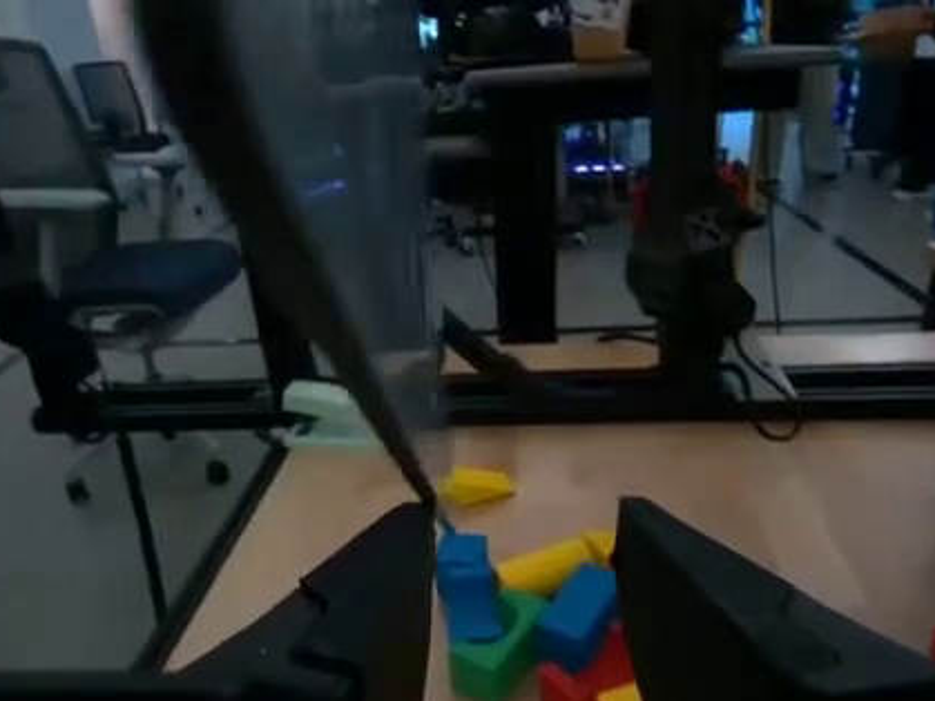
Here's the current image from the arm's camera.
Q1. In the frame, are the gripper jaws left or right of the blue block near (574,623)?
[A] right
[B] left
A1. [B]

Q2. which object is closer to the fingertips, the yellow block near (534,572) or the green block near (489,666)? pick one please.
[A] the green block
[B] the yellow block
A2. [A]

